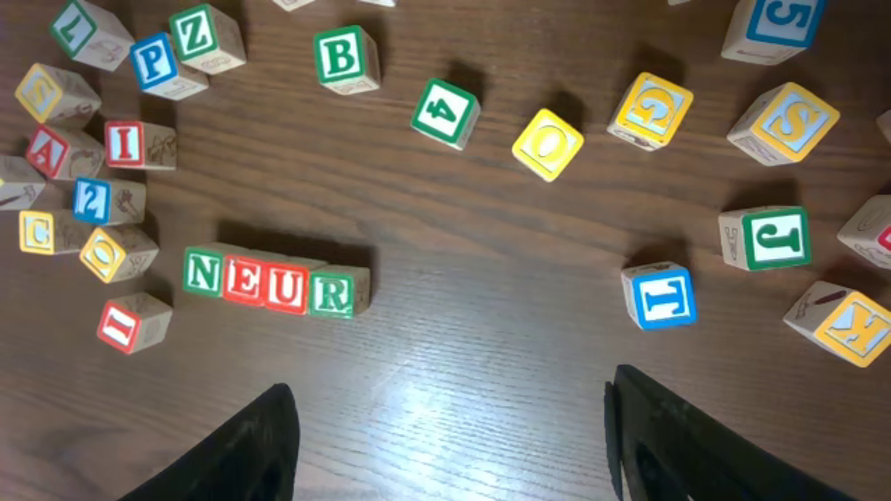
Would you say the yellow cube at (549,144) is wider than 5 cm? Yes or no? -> no
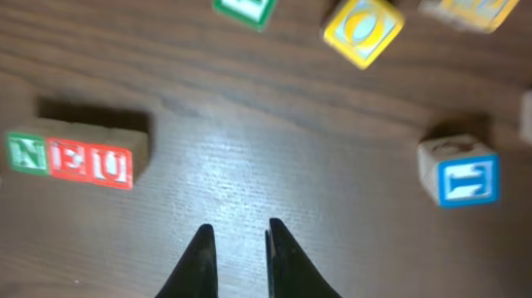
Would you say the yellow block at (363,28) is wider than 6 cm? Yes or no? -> no
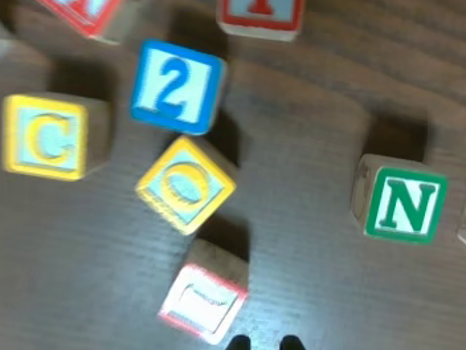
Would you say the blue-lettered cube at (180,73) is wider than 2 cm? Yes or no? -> yes
